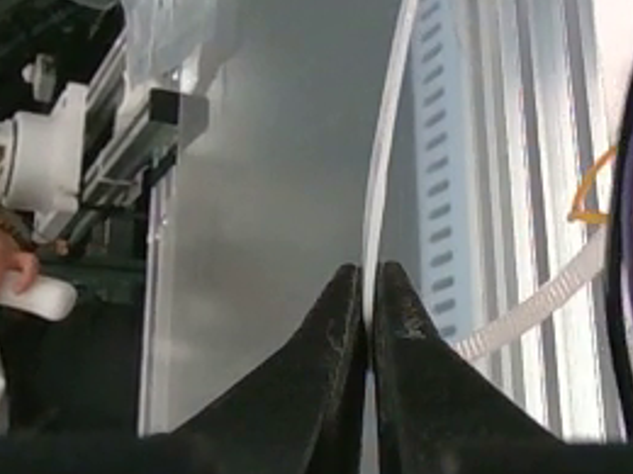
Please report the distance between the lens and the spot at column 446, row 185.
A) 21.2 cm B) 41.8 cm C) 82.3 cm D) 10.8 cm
B
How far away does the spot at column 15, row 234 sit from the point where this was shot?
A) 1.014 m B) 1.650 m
A
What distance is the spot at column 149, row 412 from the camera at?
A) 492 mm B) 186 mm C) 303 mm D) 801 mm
D
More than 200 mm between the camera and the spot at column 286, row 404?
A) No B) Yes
A
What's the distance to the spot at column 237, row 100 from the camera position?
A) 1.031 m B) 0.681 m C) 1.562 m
B
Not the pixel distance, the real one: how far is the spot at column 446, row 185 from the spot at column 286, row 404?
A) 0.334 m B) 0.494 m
A
